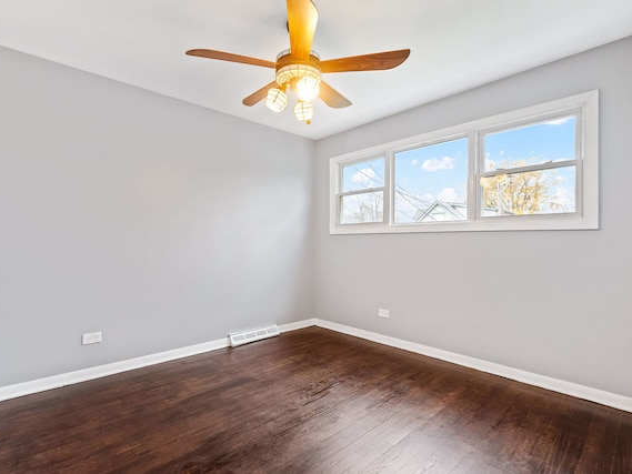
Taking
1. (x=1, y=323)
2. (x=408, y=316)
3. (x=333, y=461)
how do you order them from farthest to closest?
1. (x=408, y=316)
2. (x=1, y=323)
3. (x=333, y=461)

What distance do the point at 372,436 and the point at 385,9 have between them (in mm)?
2763

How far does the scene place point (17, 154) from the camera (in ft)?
8.17

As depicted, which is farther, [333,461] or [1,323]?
[1,323]

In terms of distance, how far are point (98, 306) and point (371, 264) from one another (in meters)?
2.98

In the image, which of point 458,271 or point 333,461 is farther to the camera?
point 458,271

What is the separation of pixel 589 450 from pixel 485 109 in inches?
110

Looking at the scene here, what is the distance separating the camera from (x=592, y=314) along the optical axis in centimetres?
264

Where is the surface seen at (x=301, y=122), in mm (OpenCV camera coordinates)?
(-191, -1451, 4124)

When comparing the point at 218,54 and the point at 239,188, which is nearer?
the point at 218,54

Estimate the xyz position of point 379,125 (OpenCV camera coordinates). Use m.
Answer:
(0.78, -1.39, 4.12)

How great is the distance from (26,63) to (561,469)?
15.1ft

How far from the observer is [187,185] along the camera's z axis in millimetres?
3474

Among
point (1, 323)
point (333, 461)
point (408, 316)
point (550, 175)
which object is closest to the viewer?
point (333, 461)

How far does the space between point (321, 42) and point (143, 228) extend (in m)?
2.33

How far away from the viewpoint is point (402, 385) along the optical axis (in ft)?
9.35

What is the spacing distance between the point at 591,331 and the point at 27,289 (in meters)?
4.50

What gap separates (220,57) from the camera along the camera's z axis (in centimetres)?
204

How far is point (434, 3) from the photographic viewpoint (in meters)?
2.11

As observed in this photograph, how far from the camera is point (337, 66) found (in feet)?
6.91

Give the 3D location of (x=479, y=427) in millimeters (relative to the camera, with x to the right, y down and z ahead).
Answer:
(1085, 1276, 2223)

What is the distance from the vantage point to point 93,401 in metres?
2.44

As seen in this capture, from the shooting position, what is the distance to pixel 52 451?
1.85 metres
